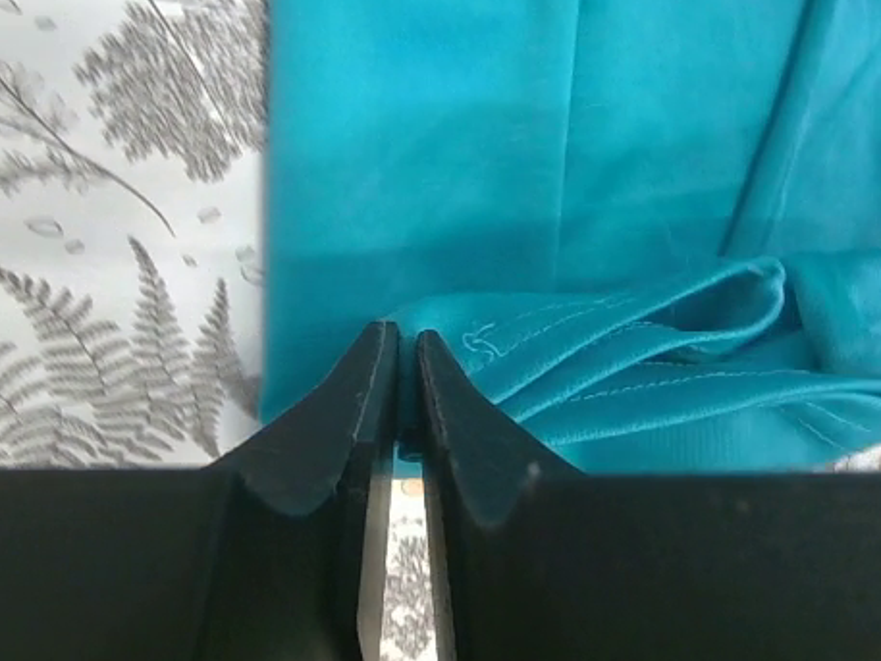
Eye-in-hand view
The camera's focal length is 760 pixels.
Whether the teal cloth at pixel (619, 45) is to the gripper's right.
Yes
Project the fingertip-to-teal cloth at pixel (619, 45) vector onto the approach axis: how long is it?
About 121 mm
